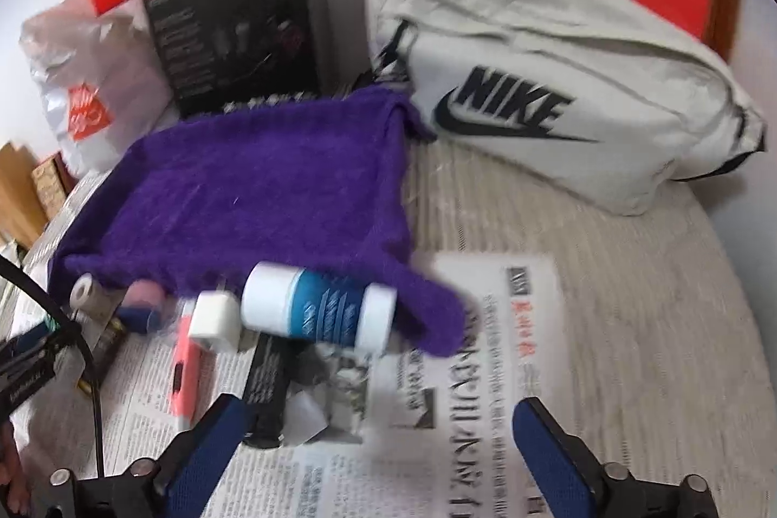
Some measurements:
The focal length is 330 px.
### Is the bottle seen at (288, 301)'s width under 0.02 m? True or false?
False

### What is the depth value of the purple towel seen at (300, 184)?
~26.0 cm

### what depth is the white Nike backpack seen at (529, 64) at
~18.4 cm

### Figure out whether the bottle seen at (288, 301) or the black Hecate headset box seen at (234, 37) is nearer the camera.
The bottle

